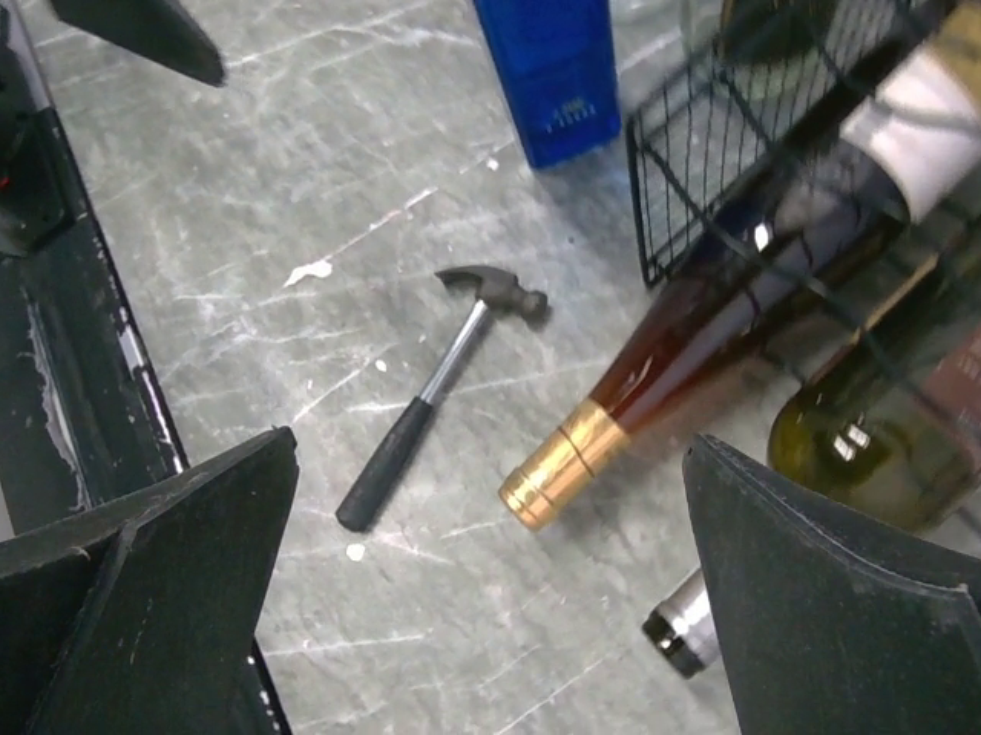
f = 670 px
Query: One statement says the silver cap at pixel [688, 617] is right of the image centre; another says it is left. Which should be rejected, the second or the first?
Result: The second.
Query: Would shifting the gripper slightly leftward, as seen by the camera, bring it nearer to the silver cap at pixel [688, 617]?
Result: No.
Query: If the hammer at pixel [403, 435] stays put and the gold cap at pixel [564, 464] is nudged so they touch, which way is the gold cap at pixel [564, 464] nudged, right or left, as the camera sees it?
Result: Left.
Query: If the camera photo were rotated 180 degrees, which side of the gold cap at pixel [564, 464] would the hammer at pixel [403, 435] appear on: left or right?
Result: Right.
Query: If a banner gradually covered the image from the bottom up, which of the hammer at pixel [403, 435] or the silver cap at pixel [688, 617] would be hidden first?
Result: The silver cap.
